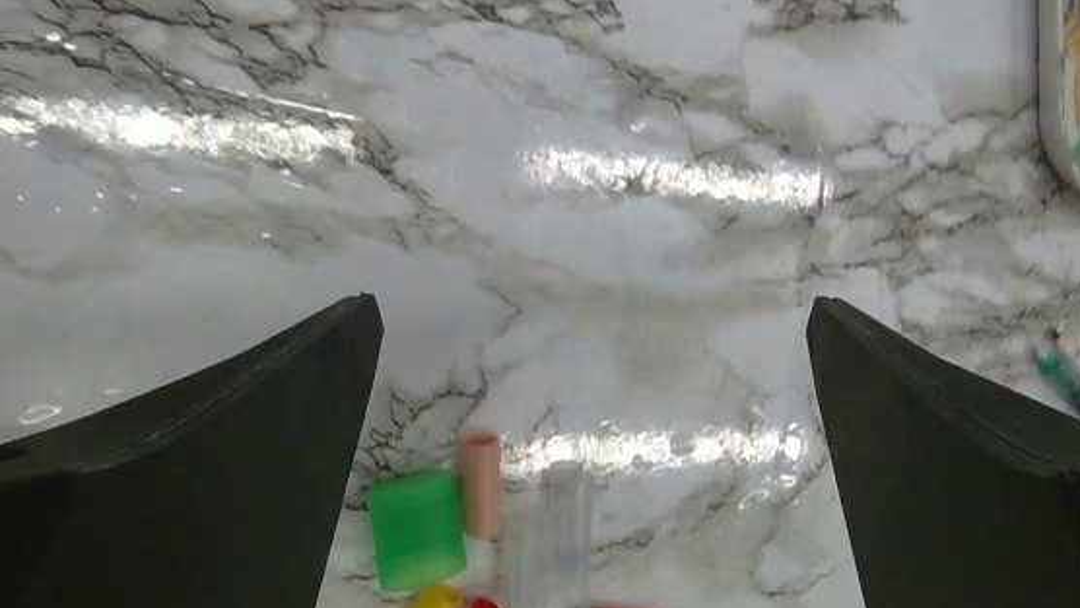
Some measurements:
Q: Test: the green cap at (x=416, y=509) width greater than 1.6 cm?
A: yes
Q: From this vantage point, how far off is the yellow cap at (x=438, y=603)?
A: 23.6 cm
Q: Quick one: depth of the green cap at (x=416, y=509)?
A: 22.9 cm
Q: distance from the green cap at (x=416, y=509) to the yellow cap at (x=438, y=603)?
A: 3.3 cm
